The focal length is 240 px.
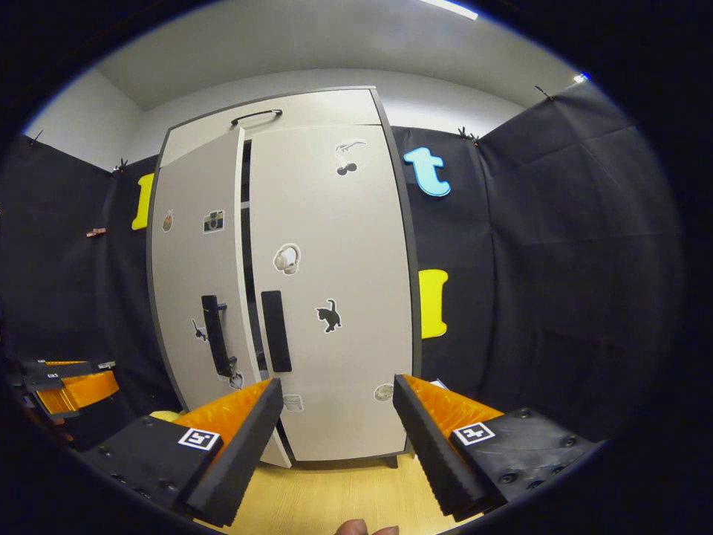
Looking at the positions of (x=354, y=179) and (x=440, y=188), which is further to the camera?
(x=440, y=188)

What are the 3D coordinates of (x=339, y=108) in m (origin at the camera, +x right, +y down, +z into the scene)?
(-0.025, -0.380, 0.394)

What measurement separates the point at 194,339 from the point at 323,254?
0.285 meters

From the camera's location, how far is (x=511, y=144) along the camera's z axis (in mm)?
806

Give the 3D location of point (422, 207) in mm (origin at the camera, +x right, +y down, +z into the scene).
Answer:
(294, -298, 995)

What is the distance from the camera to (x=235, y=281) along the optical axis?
12.03 inches

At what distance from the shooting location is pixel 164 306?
1.114ft

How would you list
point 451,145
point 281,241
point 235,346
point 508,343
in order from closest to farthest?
point 235,346 < point 281,241 < point 508,343 < point 451,145

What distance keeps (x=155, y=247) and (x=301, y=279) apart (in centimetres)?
31.5

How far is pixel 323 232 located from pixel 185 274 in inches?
9.94

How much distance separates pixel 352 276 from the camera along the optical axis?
1.254 ft

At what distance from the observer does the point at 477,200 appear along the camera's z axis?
104.0 cm

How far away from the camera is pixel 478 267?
1.024 m

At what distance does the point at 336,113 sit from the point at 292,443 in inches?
30.83

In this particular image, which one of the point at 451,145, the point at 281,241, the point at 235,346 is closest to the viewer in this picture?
the point at 235,346

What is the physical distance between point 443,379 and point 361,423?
0.792 m

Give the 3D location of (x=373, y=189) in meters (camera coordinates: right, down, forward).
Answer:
(0.033, -0.155, 0.395)

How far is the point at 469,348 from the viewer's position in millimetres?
1011

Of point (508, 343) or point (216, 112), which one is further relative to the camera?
point (508, 343)

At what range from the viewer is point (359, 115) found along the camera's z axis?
39.8 cm

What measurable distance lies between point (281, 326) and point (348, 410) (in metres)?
0.226

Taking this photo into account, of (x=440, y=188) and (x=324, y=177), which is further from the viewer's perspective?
(x=440, y=188)

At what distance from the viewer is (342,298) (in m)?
0.378
